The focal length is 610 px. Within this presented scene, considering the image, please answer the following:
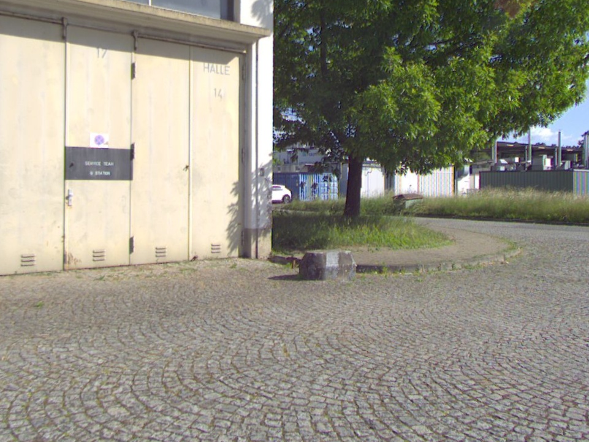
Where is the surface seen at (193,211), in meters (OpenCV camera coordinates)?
(-1.72, -0.15, 10.16)

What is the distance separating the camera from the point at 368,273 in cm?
1023

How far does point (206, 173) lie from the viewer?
10.3m

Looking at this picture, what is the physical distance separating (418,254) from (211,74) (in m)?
5.17

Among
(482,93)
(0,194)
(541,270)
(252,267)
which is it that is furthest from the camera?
(482,93)

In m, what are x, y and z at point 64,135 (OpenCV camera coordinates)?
(-3.41, -1.21, 8.65)

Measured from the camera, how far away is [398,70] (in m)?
11.4

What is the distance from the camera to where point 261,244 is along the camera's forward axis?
35.9ft

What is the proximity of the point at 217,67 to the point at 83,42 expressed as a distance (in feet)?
7.96

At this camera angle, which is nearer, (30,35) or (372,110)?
(30,35)

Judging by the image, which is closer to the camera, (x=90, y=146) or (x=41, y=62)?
(x=41, y=62)

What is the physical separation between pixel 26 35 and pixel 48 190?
215 cm

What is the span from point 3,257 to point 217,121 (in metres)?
4.11

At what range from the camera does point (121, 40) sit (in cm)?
913

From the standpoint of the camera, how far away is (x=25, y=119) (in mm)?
8256

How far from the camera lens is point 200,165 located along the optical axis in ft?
33.5

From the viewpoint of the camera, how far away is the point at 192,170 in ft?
33.2

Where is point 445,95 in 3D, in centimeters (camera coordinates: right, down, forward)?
(298, -242, 1235)

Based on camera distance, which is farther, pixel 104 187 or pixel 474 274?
pixel 474 274

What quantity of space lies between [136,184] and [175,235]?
108 cm

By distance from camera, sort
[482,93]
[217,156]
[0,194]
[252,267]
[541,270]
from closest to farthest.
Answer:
[0,194]
[252,267]
[217,156]
[541,270]
[482,93]

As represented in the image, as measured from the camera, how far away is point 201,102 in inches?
400

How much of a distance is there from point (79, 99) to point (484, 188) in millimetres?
31619
